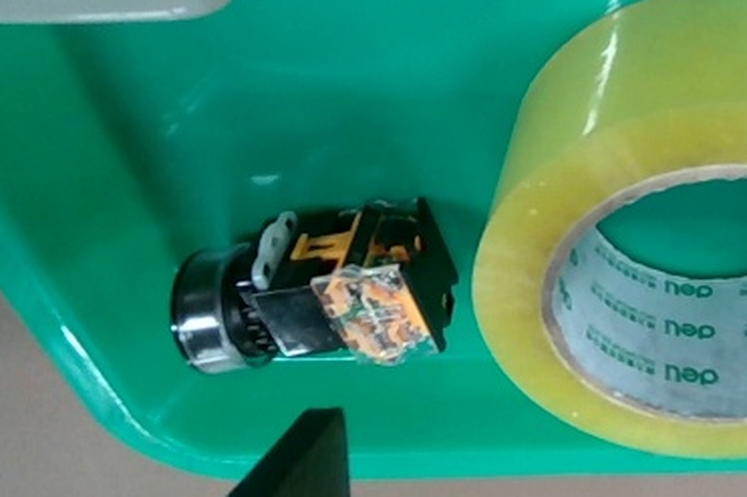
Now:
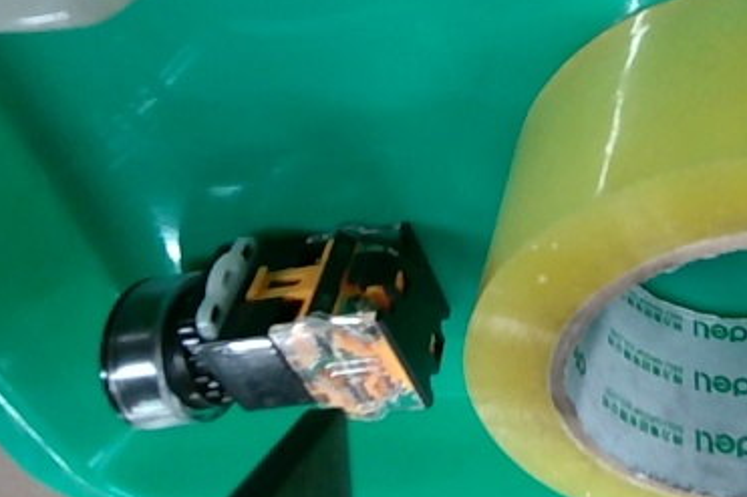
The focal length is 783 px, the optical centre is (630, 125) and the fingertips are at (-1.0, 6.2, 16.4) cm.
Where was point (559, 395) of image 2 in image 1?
[548, 315]
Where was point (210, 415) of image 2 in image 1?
[260, 362]
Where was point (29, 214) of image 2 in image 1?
[109, 193]
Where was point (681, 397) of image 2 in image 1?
[653, 338]
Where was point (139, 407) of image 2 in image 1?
[203, 354]
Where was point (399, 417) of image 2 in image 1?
[417, 363]
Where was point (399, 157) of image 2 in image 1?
[416, 141]
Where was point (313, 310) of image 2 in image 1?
[347, 264]
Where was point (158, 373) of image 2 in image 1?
[218, 324]
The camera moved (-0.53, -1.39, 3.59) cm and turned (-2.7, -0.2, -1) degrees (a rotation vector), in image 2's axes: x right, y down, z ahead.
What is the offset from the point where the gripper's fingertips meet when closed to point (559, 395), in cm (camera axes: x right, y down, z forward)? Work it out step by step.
In image 1: (548, 315)
Lens distortion: small
Without the rotation = (548, 315) rotated by (2.7, 0.2, 1) degrees = (549, 275)
Shift in y = 275 − 395 = -120 px
Pixels from centre = 275 − 125 = 150 px
Depth = (focal length × move down − pixels from centre × move ahead) / shift = (783 × (-1.39) − 150 × 3.59) / (-120) = (-1088.37 − 538.5) / (-120) = -1626.87 / (-120) = 13.6 cm
Right of the camera = (x − centre x) × depth / focal length = (559 − 630) × 13.6 / 783 = -1.2 cm
Down from the camera = (y − centre y) × depth / focal length = (395 − 125) × 13.6 / 783 = 4.7 cm
Offset = (right, down, depth) − fingertips = (-1.2, 4.7, 13.6) − (-1.0, 6.2, 16.4) = (-0.2, -1.5, -2.8) cm
Would closing now pinch that exact spot? maybe
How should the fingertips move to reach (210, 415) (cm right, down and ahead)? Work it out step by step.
In image 1: (260, 362)
Lens distortion: small
Without the rotation = (260, 362) rotated by (2.7, 0.2, 1) degrees = (264, 316)
Shift in y = 316 − 415 = -99 px
Pixels from centre = 316 − 125 = 191 px
Depth = (focal length × move down − pixels from centre × move ahead) / shift = (783 × (-1.39) − 191 × 3.59) / (-99) = (-1088.37 − 685.69) / (-99) = -1774.06 / (-99) = 17.9 cm
Right of the camera ≈ -9.7 cm
Down from the camera ≈ 6.8 cm
Offset = (right, down, depth) − fingertips = (-9.7, 6.8, 17.9) − (-1.0, 6.2, 16.4) = (-8.7, 0.6, 1.5) cm
Would closing now pinch that exact spot? no
